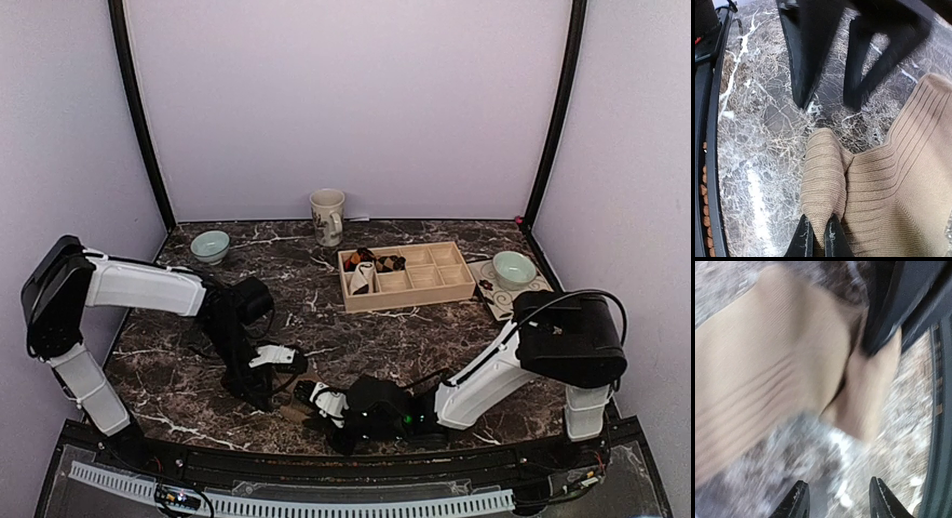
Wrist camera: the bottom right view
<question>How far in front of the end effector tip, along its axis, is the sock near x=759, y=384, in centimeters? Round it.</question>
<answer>3 cm</answer>
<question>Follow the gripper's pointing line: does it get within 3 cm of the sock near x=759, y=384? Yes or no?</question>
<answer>No</answer>
